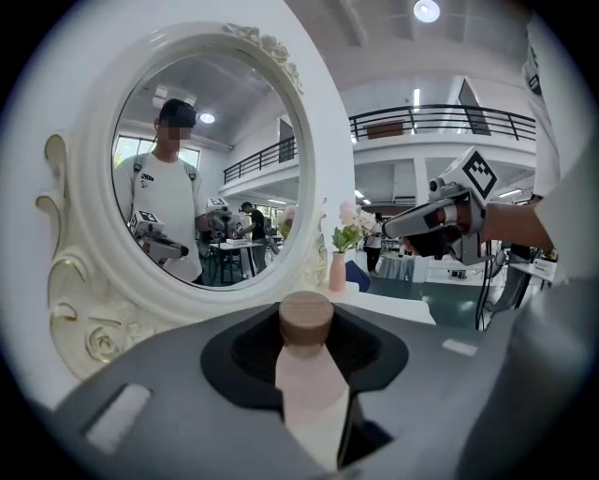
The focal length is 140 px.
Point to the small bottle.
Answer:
(306,381)

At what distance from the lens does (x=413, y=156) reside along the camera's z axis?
2003 mm

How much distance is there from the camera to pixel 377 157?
2.397m

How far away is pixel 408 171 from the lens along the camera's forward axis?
8.422 ft

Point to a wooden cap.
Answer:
(306,317)

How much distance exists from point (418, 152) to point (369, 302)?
9.838 ft

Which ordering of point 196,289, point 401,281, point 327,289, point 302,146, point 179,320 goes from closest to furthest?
point 179,320 < point 196,289 < point 302,146 < point 327,289 < point 401,281

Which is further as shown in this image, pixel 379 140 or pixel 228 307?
pixel 379 140

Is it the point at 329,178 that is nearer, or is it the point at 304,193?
the point at 304,193

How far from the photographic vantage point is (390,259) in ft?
8.304

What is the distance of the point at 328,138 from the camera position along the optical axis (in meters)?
0.523

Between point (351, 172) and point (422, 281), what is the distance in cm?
265.9

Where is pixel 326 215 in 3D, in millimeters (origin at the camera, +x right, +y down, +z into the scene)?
(88, -81, 493)

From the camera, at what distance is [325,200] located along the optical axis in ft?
1.581

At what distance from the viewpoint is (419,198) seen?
6.757 ft

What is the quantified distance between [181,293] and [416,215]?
1.076 feet

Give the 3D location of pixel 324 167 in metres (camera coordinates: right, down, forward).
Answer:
(0.082, -0.253, 0.473)

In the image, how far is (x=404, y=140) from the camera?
6.571 ft

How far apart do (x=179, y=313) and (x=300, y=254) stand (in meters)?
0.295
